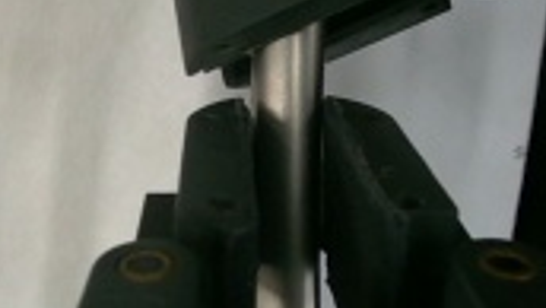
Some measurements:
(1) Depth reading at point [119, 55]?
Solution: 0.158 m
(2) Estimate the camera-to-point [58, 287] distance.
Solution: 0.161 m
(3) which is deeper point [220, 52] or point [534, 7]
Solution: point [534, 7]
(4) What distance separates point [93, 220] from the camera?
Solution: 0.161 m
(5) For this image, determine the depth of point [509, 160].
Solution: 0.184 m
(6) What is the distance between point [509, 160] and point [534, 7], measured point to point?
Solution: 0.040 m
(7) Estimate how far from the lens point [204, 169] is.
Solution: 0.082 m
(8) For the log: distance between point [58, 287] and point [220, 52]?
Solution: 0.090 m
